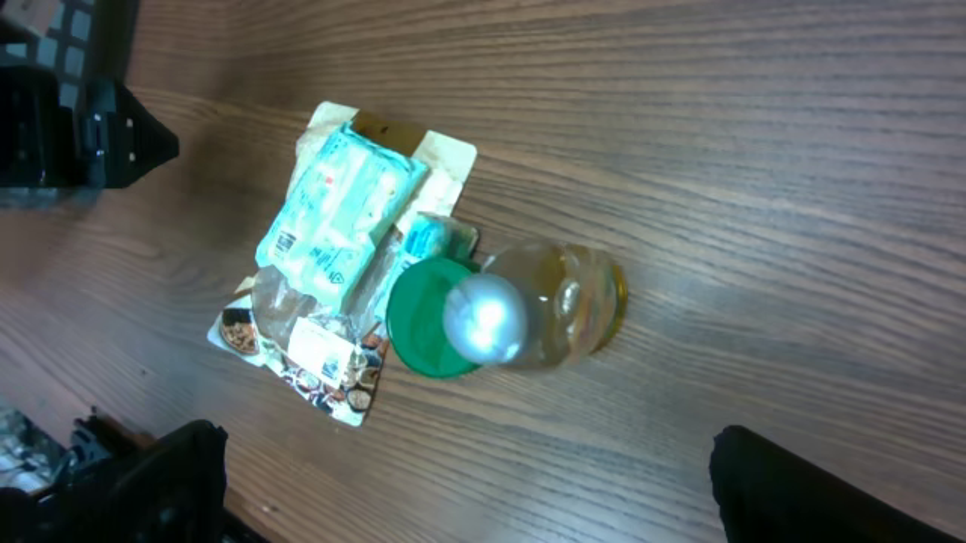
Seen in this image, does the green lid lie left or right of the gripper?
left
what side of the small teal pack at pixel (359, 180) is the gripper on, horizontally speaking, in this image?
right
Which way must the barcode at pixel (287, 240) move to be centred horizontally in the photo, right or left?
right
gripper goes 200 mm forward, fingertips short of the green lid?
no
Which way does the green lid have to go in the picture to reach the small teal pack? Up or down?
up
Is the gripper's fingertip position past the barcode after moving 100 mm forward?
no
